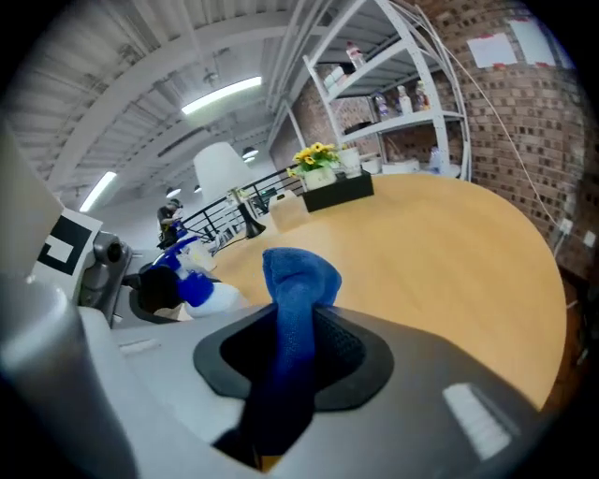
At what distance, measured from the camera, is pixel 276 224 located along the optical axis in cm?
52.9

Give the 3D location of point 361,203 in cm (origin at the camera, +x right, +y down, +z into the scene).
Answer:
(21.0, -10.1, 42.7)

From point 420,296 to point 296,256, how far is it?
168mm

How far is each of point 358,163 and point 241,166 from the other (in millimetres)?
402

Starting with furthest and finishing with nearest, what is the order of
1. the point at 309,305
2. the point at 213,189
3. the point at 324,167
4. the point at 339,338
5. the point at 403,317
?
the point at 324,167
the point at 213,189
the point at 403,317
the point at 309,305
the point at 339,338

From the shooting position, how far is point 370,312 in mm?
150

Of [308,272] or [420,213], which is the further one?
[420,213]

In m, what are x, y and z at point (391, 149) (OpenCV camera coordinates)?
(1.051, -0.947, 1.249)

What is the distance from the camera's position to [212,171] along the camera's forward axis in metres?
0.398

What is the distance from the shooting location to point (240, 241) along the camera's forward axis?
558mm

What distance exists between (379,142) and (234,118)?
3413 millimetres

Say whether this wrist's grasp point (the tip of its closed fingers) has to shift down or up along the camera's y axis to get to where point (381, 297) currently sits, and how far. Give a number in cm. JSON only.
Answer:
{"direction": "down", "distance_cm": 3.0}

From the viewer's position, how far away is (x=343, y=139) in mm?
1125

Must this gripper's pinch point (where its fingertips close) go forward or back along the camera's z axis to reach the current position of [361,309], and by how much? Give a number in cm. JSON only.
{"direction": "forward", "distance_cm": 5.3}

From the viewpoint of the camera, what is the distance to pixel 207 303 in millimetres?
105

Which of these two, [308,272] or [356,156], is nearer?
[308,272]

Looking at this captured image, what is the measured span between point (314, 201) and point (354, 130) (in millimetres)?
1020

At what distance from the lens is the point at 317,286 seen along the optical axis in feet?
0.330

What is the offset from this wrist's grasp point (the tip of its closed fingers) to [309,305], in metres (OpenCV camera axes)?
(0.016, -0.005, -0.016)

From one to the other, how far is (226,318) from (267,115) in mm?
4763

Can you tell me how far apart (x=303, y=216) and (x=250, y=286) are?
0.321 meters

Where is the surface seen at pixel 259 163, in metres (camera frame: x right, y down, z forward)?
(-1.293, -2.518, 4.582)

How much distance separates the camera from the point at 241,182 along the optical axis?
1.418 ft

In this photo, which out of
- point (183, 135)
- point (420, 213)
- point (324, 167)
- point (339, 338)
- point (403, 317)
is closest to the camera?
point (339, 338)

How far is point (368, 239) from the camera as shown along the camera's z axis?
0.271m

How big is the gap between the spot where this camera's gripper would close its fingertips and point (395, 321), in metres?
0.130

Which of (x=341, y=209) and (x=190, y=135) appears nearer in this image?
(x=341, y=209)
